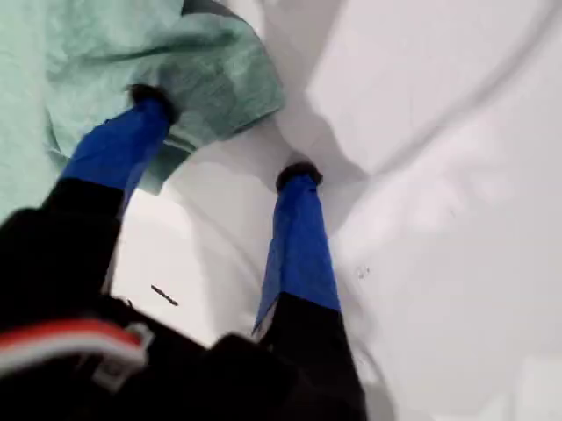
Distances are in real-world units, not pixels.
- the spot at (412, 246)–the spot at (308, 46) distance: 10.1 cm
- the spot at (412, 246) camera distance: 20.1 cm
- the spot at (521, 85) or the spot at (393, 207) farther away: The spot at (393, 207)
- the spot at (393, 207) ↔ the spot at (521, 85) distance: 6.7 cm
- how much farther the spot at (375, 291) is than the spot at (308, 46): 4.9 cm
